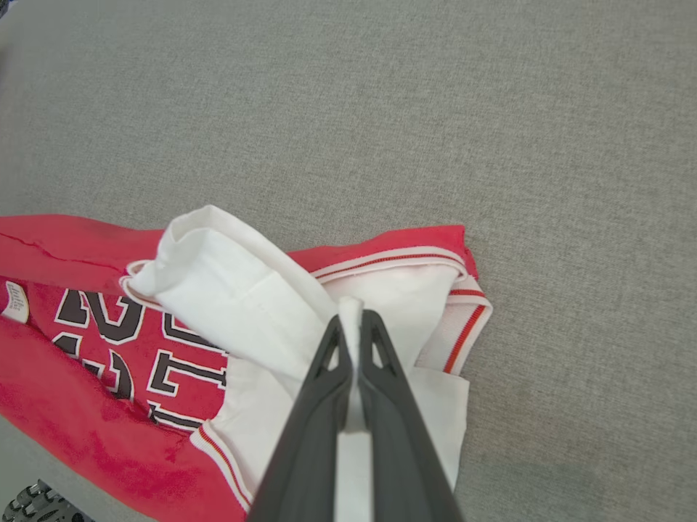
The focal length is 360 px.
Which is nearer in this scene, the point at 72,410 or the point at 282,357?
the point at 282,357

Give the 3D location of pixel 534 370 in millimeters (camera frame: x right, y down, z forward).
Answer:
(86, 51, 165)

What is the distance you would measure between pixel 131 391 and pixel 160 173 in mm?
149

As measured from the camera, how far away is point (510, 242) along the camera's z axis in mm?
183

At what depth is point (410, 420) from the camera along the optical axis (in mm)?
64

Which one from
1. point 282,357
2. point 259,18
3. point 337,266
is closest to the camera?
point 282,357

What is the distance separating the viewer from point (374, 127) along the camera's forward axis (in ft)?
0.731

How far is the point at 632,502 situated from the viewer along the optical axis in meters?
0.143

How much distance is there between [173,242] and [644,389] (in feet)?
0.666

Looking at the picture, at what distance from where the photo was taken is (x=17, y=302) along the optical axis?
0.261 m

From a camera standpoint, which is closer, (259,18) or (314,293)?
(314,293)

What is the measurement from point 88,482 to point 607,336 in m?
0.321

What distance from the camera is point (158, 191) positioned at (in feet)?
0.824

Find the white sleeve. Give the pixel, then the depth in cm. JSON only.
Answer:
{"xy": [232, 291], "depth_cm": 12.1}

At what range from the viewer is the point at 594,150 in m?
0.188

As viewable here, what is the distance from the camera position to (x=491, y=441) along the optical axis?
162 millimetres

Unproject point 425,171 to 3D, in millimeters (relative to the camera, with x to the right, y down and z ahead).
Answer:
(44, -51, 205)

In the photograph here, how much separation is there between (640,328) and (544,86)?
5.61 inches
